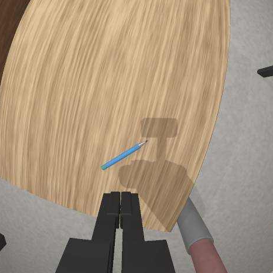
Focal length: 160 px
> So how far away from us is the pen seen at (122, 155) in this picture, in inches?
I'd say 12.7 inches.
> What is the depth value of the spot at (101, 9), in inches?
Roughly 11.0 inches from the viewpoint.
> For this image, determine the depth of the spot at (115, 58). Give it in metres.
Roughly 0.301 metres from the viewpoint.
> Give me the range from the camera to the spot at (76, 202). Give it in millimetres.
Around 351 millimetres.
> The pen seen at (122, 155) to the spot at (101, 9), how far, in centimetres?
Somewhere around 34.8 centimetres.
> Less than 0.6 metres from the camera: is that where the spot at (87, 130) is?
Yes.
